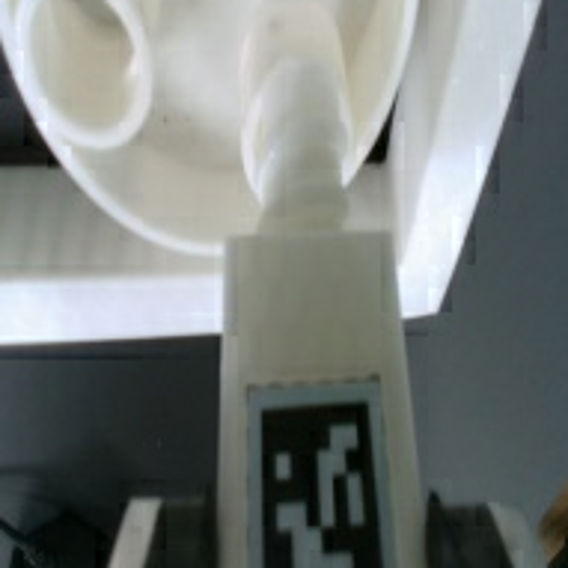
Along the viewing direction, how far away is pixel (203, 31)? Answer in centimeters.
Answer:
13.8 cm
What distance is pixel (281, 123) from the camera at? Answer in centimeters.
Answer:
9.3 cm
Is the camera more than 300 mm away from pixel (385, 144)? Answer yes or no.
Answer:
no
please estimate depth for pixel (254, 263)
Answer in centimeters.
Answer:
8.4 cm
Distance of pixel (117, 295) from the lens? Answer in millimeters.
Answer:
160 mm
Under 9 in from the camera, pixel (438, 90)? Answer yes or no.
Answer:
yes
